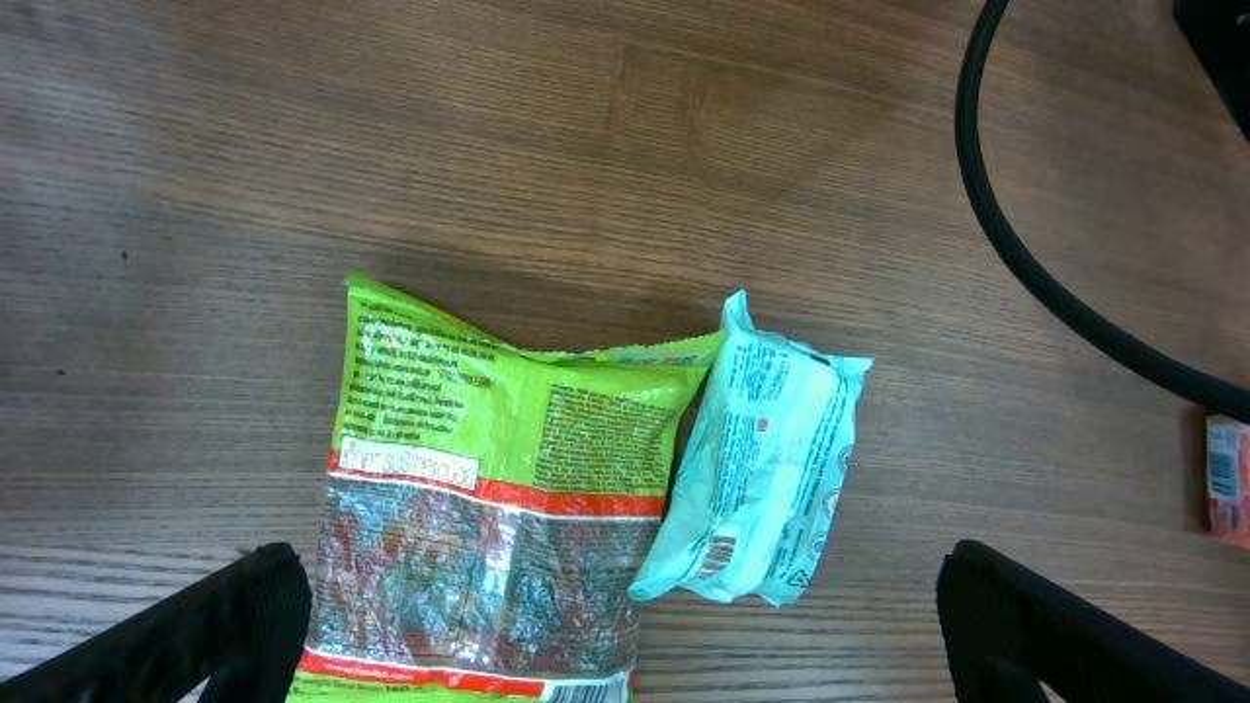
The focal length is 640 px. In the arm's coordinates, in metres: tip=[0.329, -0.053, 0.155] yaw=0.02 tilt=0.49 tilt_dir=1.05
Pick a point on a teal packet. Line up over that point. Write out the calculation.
Teal packet: pixel (762, 475)
Spot straight below the gripper: (522, 432)
Gap right in the picture ≈ 0.094 m
Gap up in the picture ≈ -0.020 m
Picture right, in the arm's axes = (cos(yaw), sin(yaw)) = (cos(0.02), sin(0.02)) = (1.000, 0.020)
Picture up, in the arm's axes = (-sin(yaw), cos(yaw)) = (-0.020, 1.000)
Move = gap right × picture right + gap up × picture up = 0.094 × (1.000, 0.020) + (-0.020) × (-0.020, 1.000) = (0.094, -0.018) m
New position = tip + move = (0.329, -0.053) + (0.094, -0.018) = (0.423, -0.071) m
Distance to move = √(0.094² + (-0.018)²) = 0.096 m
Already lined up (within 0.02 m)? 0.096 ≥ 0.02, so no
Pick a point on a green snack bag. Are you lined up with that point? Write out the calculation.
Green snack bag: pixel (500, 448)
Spot straight below the gripper: (522, 432)
Gap right in the picture ≈ -0.007 m
Gap up in the picture ≈ -0.006 m
Picture right, in the arm's axes = (cos(yaw), sin(yaw)) = (cos(0.02), sin(0.02)) = (1.000, 0.020)
Picture up, in the arm's axes = (-sin(yaw), cos(yaw)) = (-0.020, 1.000)
Move = gap right × picture right + gap up × picture up = -0.007 × (1.000, 0.020) + (-0.006) × (-0.020, 1.000) = (-0.007, -0.006) m
New position = tip + move = (0.329, -0.053) + (-0.007, -0.006) = (0.322, -0.059) m
Distance to move = √((-0.007)² + (-0.006)²) = 0.009 m
Lined up (within 0.02 m)? 0.009 < 0.02, so yes
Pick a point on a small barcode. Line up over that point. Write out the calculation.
Small barcode: pixel (723, 545)
Spot straight below the gripper: (522, 432)
Gap right in the picture ≈ 0.077 m
Gap up in the picture ≈ -0.046 m
Picture right, in the arm's axes = (cos(yaw), sin(yaw)) = (cos(0.02), sin(0.02)) = (1.000, 0.020)
Picture up, in the arm's axes = (-sin(yaw), cos(yaw)) = (-0.020, 1.000)
Move = gap right × picture right + gap up × picture up = 0.077 × (1.000, 0.020) + (-0.046) × (-0.020, 1.000) = (0.078, -0.044) m
New position = tip + move = (0.329, -0.053) + (0.078, -0.044) = (0.407, -0.097) m
Distance to move = √(0.078² + (-0.044)²) = 0.090 m
Already lined up (within 0.02 m)? 0.090 ≥ 0.02, so no
